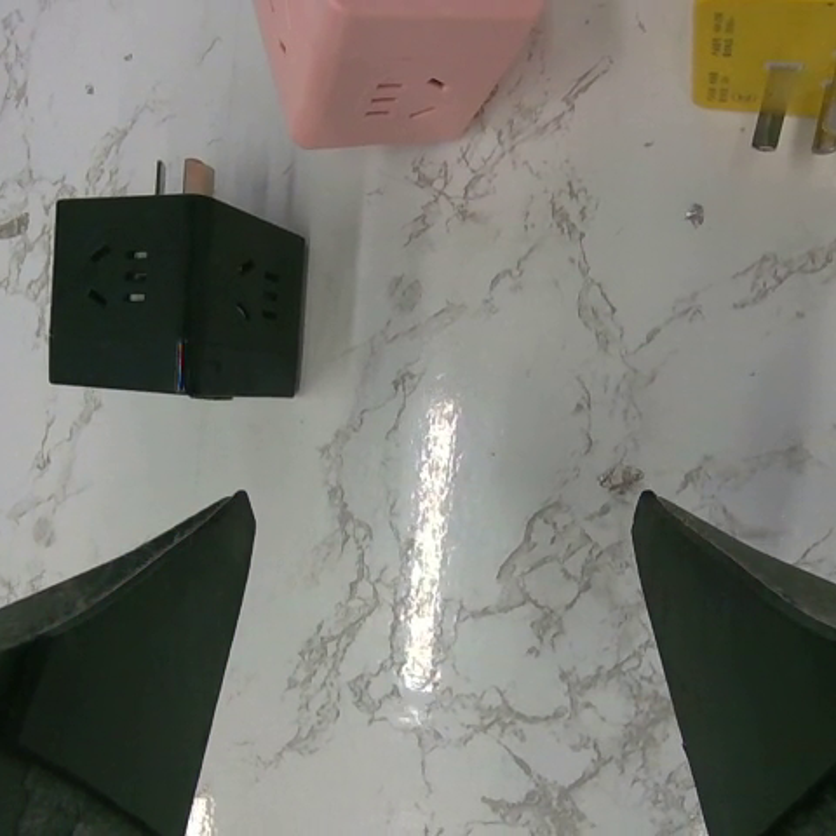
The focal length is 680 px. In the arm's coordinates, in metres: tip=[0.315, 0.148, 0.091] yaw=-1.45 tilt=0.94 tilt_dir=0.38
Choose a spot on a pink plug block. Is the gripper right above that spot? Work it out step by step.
Pink plug block: pixel (370, 70)
Where the gripper would land: (523, 489)
Error right in the picture: about -0.026 m
Error up in the picture: about 0.112 m
Picture right, in the arm's axes = (cos(yaw), sin(yaw)) = (cos(-1.45), sin(-1.45)) = (0.121, -0.993)
Picture up, in the arm's axes = (-sin(yaw), cos(yaw)) = (0.993, 0.121)
Move = error right * picture right + error up * picture up = -0.026 * (0.121, -0.993) + 0.112 * (0.993, 0.121) = (0.108, 0.039) m
Goal = tip + move = (0.315, 0.148) + (0.108, 0.039) = (0.423, 0.187) m
Distance to move = sqrt(0.108^2 + 0.039^2) = 0.115 m
Lined up (within 0.02 m)? 0.115 >= 0.02, so no
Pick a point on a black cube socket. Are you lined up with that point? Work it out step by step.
Black cube socket: pixel (180, 291)
Where the gripper would land: (523, 489)
Error right in the picture: about -0.086 m
Error up in the picture: about 0.059 m
Picture right, in the arm's axes = (cos(yaw), sin(yaw)) = (cos(-1.45), sin(-1.45)) = (0.121, -0.993)
Picture up, in the arm's axes = (-sin(yaw), cos(yaw)) = (0.993, 0.121)
Move = error right * picture right + error up * picture up = -0.086 * (0.121, -0.993) + 0.059 * (0.993, 0.121) = (0.048, 0.093) m
Goal = tip + move = (0.315, 0.148) + (0.048, 0.093) = (0.363, 0.241) m
Distance to move = sqrt(0.048^2 + 0.093^2) = 0.105 m
Lined up (within 0.02 m)? 0.105 >= 0.02, so no
